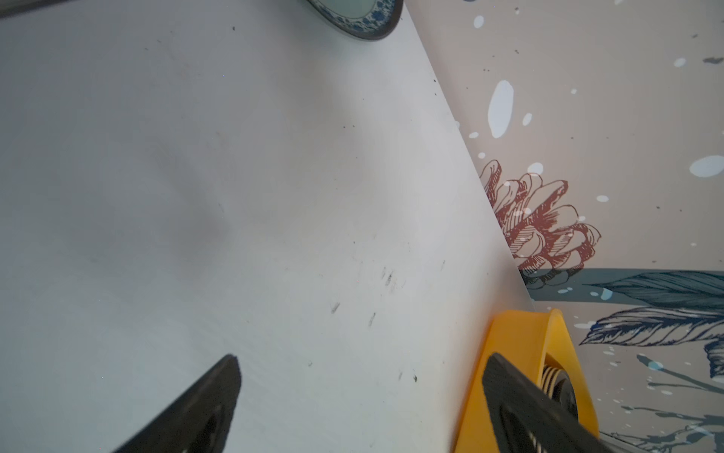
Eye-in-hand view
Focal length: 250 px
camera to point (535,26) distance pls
Approximately 24.6 centimeters.
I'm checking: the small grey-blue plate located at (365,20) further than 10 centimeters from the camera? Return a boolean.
True
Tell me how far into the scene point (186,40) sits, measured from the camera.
Approximately 13.6 centimeters.
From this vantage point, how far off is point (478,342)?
Approximately 33.0 centimeters.
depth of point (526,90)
Approximately 28.3 centimeters.
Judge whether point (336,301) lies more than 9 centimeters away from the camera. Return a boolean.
True
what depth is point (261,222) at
Approximately 15.8 centimeters.
